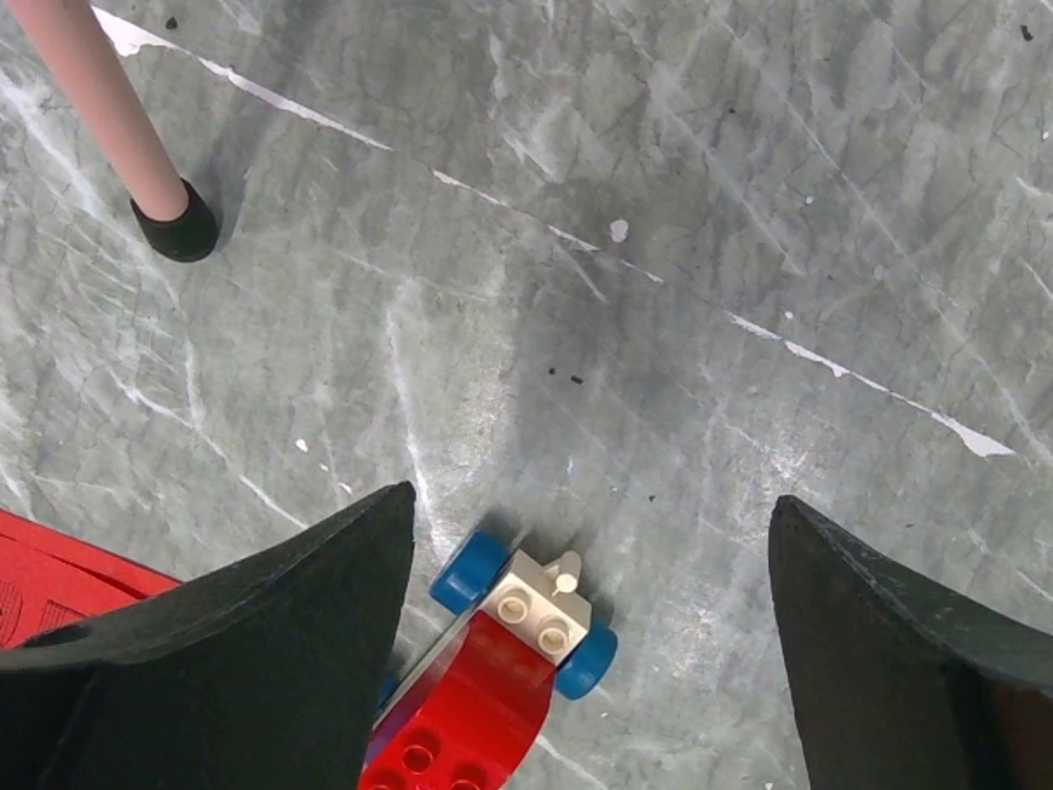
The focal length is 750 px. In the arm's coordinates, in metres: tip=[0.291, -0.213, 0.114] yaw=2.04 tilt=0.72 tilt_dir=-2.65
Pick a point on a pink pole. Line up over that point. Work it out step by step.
Pink pole: at (144, 179)
Going straight down, the gripper lands at: (608, 420)
Gap right in the image ≈ -0.118 m
Gap up in the image ≈ 0.070 m
Image right, in the arm's axes = (cos(yaw), sin(yaw)) = (cos(2.04), sin(2.04)) = (-0.452, 0.892)
Image up, in the arm's axes = (-sin(yaw), cos(yaw)) = (-0.892, -0.452)
Move = gap right × image right + gap up × image up = -0.118 × (-0.452, 0.892) + 0.070 × (-0.892, -0.452) = (-0.009, -0.137) m
Target = tip + move = (0.291, -0.213) + (-0.009, -0.137) = (0.282, -0.350) m
Length of the move = √((-0.009)² + (-0.137)²) = 0.137 m
Lined up before the move (within 0.02 m)? 0.137 ≥ 0.02, so no
